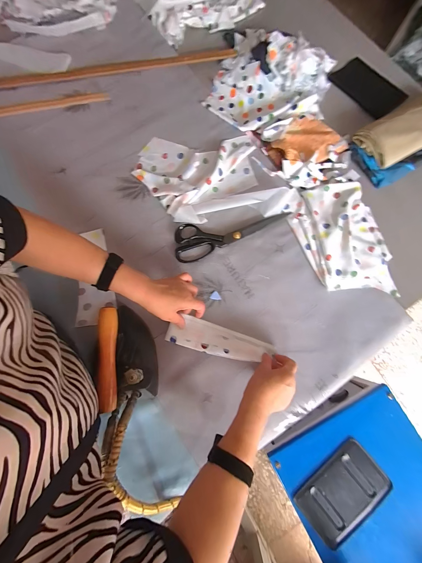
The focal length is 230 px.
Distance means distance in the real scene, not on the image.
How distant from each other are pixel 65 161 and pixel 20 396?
0.629 metres

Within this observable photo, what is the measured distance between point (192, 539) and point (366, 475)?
1.827 feet

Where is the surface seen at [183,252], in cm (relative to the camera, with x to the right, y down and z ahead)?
(-6.5, -7.0, 54.1)

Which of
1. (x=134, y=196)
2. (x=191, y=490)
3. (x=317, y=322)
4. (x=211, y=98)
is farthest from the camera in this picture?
(x=211, y=98)

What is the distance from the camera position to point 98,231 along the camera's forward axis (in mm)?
561

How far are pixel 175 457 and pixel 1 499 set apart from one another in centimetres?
34.2

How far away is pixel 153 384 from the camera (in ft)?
1.542

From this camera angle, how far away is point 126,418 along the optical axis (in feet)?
1.307

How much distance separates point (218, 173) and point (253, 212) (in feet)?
0.458

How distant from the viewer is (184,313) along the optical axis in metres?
0.501

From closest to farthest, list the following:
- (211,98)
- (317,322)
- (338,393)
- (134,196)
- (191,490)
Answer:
(191,490)
(317,322)
(134,196)
(211,98)
(338,393)

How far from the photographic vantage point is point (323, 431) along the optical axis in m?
0.596

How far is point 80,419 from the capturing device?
28.2 cm

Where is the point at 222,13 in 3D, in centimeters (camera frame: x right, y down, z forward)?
(3.7, -87.2, 73.7)

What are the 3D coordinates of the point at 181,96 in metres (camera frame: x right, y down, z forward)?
(-0.087, -0.541, 0.661)

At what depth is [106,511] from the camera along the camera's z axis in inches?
9.67

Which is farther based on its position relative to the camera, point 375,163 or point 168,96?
point 168,96

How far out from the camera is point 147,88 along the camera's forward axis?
67.7 centimetres

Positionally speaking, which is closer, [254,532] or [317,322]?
[317,322]

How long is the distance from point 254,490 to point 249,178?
4.666 feet

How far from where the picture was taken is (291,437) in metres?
0.621

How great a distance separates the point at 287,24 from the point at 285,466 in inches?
55.22

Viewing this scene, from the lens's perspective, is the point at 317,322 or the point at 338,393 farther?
the point at 338,393
